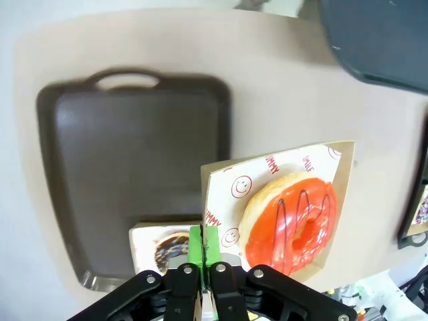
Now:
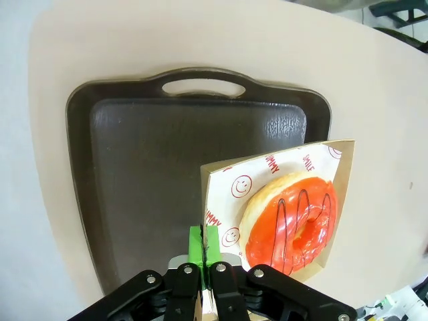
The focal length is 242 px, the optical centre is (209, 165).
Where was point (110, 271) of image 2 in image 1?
[72, 235]
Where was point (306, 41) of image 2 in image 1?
[215, 37]
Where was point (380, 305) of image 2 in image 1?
[358, 295]
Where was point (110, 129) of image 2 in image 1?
[66, 118]
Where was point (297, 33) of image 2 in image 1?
[206, 32]
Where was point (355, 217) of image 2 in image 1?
hidden
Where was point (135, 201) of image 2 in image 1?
[86, 174]
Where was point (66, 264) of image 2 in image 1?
[40, 231]
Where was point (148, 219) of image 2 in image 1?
[96, 188]
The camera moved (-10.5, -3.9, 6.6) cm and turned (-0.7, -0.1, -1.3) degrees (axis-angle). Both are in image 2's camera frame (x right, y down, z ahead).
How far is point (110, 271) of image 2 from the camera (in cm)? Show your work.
Match in image 1: (72, 235)
Lens distortion: too large to triangulate
Estimated depth ≈ 31.5 cm
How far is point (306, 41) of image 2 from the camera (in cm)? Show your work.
Match in image 1: (215, 37)
Lens distortion: too large to triangulate
Estimated depth ≈ 25.2 cm
